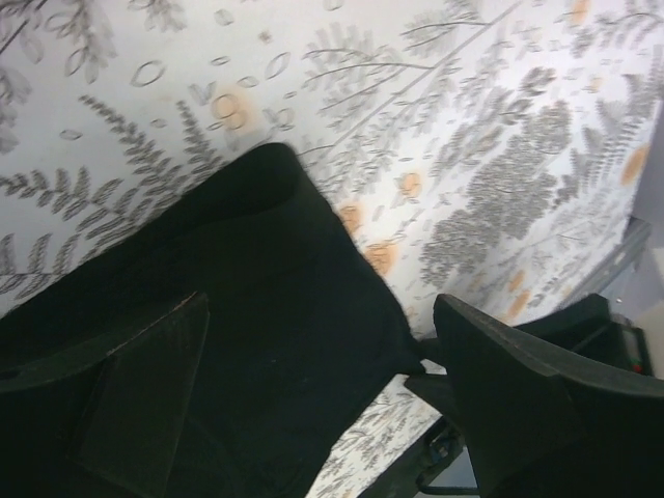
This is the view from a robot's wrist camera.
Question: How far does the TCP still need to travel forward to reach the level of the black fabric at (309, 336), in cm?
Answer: 2.4cm.

